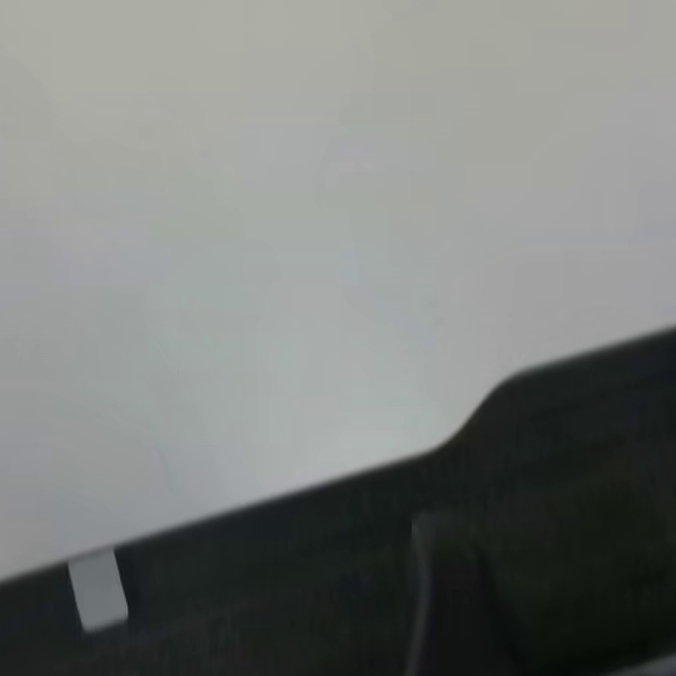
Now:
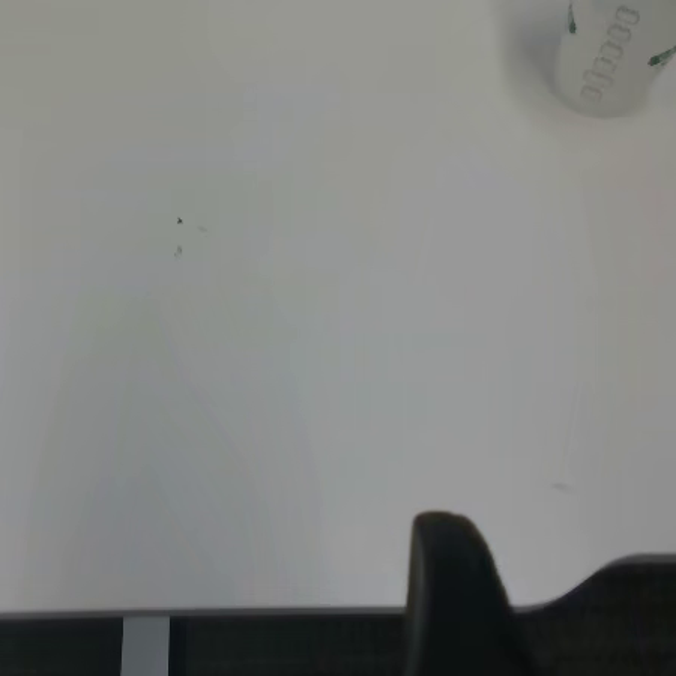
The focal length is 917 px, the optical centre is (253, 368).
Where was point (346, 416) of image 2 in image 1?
[206, 311]
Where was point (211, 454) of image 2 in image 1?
[77, 386]
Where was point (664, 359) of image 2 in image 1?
[507, 170]
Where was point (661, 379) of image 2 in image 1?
[508, 192]
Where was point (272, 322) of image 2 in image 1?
[105, 228]
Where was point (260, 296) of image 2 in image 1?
[85, 202]
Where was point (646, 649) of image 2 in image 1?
[546, 412]
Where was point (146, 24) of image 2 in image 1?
out of view
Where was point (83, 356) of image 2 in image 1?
out of view
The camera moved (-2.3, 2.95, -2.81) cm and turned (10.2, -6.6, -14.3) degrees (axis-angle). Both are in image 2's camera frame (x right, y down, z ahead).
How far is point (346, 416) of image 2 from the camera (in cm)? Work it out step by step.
In image 1: (206, 311)
Lens distortion: small
Without the rotation = (206, 311) rotated by (-10.2, 6.6, 14.3) degrees = (306, 477)
Parallax in y = 477 - 416 = 61 px
Pixels from centre = 477 - 368 = 109 px
Depth = (focal length * move down - pixels from centre * move ahead) / parallax = (917 * 2.95 - 109 * (-2.81)) / 61 = (2705.15 - (-306.29)) / 61 = 3011.44 / 61 = 49.4 cm
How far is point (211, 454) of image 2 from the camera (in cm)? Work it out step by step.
In image 1: (77, 386)
Lens distortion: small
Without the rotation = (77, 386) rotated by (-10.2, 6.6, 14.3) degrees = (163, 517)
Parallax in y = 517 - 454 = 63 px
Pixels from centre = 517 - 368 = 149 px
Depth = (focal length * move down - pixels from centre * move ahead) / parallax = (917 * 2.95 - 149 * (-2.81)) / 63 = (2705.15 - (-418.69)) / 63 = 3123.84 / 63 = 49.6 cm
